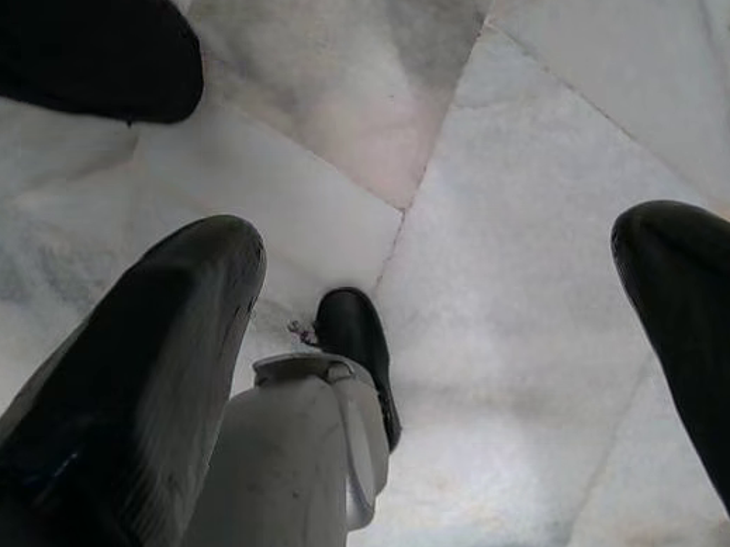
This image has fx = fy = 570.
how far away is point [519, 480] from the camera in this shot
Answer: ~0.659 m
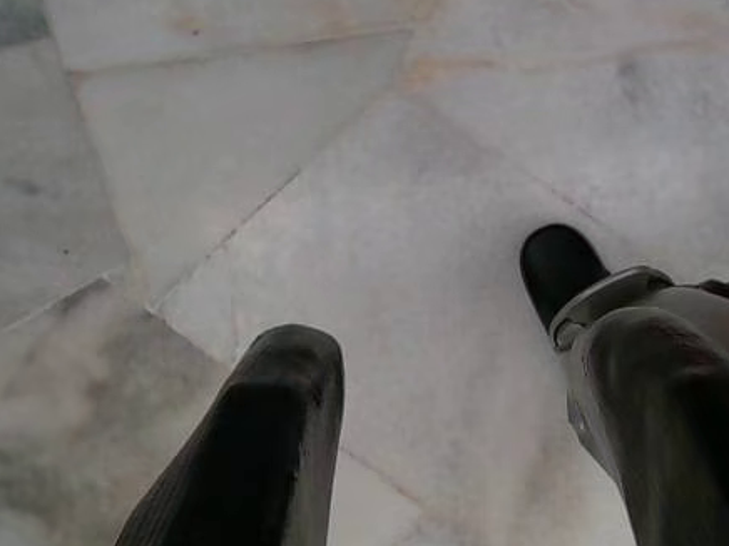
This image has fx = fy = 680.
how far away is point [425, 306] from the camera in this shot
Answer: ~0.645 m
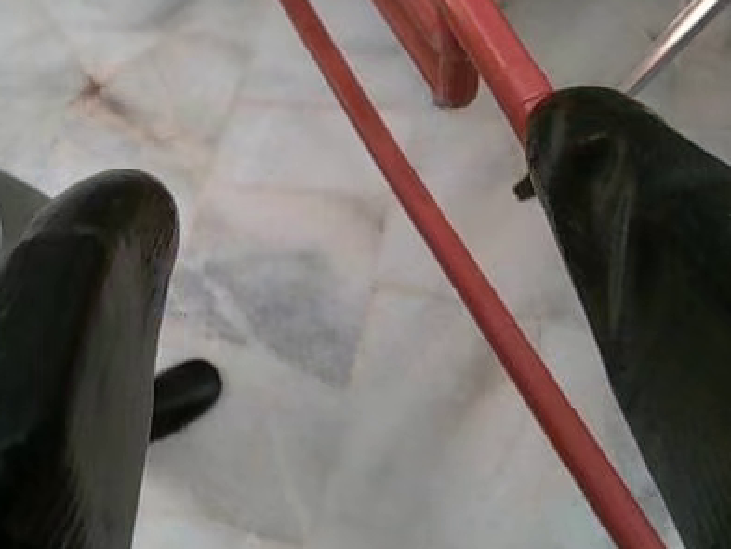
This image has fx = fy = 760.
how far away is point [454, 510] from the camera in this shot
Answer: ~0.804 m
